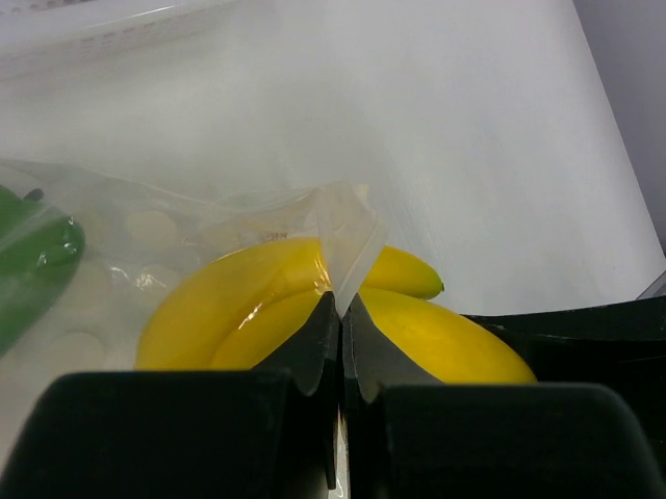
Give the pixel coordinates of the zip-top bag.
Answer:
(349, 234)

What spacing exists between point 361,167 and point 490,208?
147 millimetres

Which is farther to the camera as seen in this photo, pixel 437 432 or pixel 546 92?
pixel 546 92

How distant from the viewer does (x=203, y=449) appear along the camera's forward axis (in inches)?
1.20

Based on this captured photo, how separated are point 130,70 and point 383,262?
0.22m

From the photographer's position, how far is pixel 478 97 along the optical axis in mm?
406

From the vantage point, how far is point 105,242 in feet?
0.82

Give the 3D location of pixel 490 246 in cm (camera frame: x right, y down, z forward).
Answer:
(14.8, -0.3, 39.4)

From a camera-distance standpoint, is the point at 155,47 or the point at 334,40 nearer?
the point at 155,47

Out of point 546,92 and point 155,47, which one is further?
point 546,92

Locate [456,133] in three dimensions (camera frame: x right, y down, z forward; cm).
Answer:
(11.3, -11.2, 38.8)

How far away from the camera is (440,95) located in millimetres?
384

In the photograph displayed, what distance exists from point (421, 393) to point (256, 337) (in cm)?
11.8

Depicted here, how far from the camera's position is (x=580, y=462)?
30 mm

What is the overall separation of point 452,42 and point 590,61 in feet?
0.75

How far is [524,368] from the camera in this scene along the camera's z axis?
7.22 inches

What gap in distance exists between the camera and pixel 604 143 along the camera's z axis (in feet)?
1.63

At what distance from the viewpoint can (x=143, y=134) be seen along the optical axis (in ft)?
0.87
